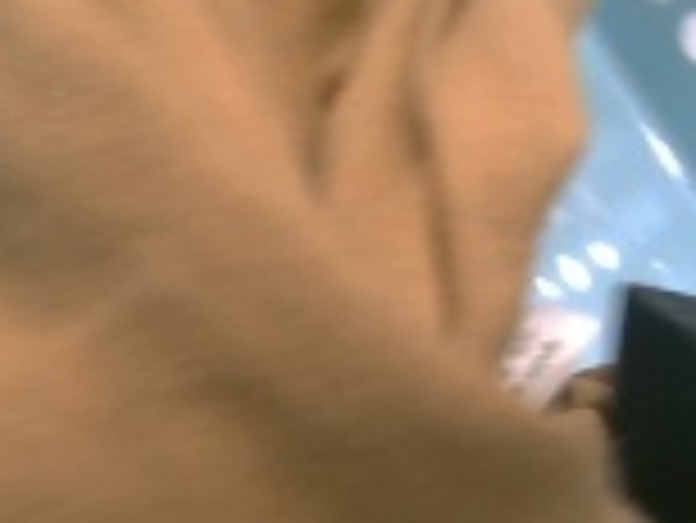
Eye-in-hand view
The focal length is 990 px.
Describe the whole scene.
Blurry, folded tan fabric fills most of the view. Behind it on the right is a shiny blue surface with bright reflections and a pale patch with reddish markings. A black object, possibly part of the gripper, sits at the lower right edge.
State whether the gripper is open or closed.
It's not possible to tell, because only one dark part that may belong to the gripper is visible.
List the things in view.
Tan fabric, dark gripper part, shiny blue surface, pale label-like patch
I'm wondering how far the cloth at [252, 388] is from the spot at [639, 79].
The distance separating the spot at [639, 79] and the cloth at [252, 388] is roughly 15.2 centimeters.
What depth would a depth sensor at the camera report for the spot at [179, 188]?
The spot at [179, 188] lies at roughly 7.0 centimeters from the camera.
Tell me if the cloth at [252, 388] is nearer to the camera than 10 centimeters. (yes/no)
Yes.
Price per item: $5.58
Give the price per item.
The price per item is $5.58.
